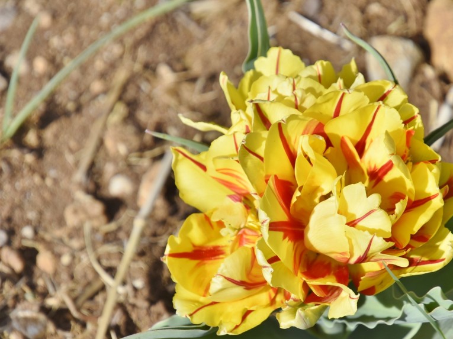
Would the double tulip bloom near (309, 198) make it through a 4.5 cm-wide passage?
no

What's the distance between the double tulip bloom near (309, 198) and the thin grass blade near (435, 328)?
5 cm

